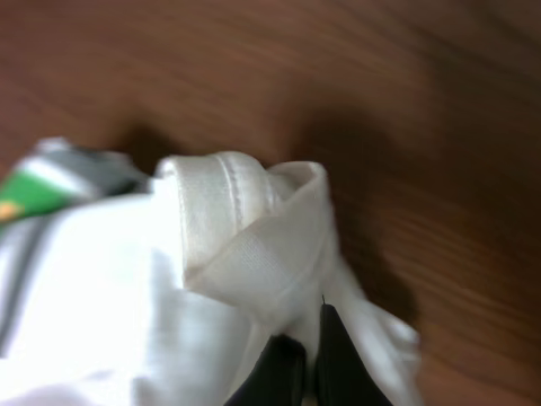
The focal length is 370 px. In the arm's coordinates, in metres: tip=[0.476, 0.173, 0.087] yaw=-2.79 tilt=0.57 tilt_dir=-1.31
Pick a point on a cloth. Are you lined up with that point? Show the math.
Cloth: at (189, 268)
Spot straight below the gripper: (299, 294)
Gap right in the image ~ -0.036 m
Gap up in the image ~ 0.016 m
Image right, in the arm's axes = (cos(yaw), sin(yaw)) = (cos(-2.79), sin(-2.79)) = (-0.939, -0.344)
Image up, in the arm's axes = (-sin(yaw), cos(yaw)) = (0.344, -0.939)
Move = gap right * image right + gap up * image up = -0.036 * (-0.939, -0.344) + 0.016 * (0.344, -0.939) = (0.039, -0.003) m
New position = tip + move = (0.476, 0.173) + (0.039, -0.003) = (0.515, 0.170) m
Length of the move = sqrt(0.039**2 + (-0.003)**2) = 0.039 m
Lined up (within 0.02 m)? 0.039 >= 0.02, so no
